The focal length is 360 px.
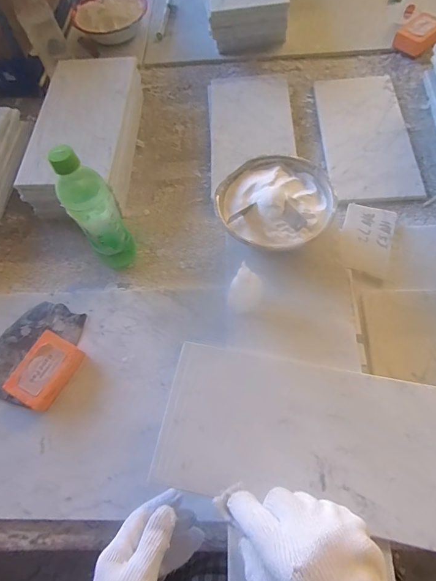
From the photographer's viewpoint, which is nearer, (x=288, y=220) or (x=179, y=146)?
(x=288, y=220)

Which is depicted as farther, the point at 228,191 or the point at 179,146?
the point at 179,146

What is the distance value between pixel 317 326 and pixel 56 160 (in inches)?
13.79

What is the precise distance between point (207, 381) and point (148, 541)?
0.160 m

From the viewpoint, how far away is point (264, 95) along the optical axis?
703mm

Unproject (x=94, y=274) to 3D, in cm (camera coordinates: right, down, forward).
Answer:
(-19.8, -2.5, 58.6)

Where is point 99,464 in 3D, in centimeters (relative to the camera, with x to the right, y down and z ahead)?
(-14.8, 22.0, 45.1)

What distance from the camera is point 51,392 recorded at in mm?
475

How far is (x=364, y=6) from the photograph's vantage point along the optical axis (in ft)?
2.682

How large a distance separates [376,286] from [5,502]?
0.561m

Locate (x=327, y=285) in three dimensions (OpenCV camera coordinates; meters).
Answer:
(0.136, -0.006, 0.442)

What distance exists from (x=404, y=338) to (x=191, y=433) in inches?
12.35

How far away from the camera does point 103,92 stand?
0.631 m

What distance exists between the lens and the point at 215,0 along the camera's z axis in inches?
27.46

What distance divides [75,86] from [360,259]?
56.9 centimetres

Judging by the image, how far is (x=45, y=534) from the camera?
1.430 ft

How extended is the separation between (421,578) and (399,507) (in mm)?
1015

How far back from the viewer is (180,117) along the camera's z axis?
2.388 feet

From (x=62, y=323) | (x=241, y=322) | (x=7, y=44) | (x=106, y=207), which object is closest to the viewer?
(x=241, y=322)

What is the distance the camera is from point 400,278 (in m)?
0.516

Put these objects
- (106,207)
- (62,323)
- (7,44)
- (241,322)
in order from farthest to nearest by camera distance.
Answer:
(7,44), (62,323), (106,207), (241,322)

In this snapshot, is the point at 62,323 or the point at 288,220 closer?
the point at 288,220

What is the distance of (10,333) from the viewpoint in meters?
0.522
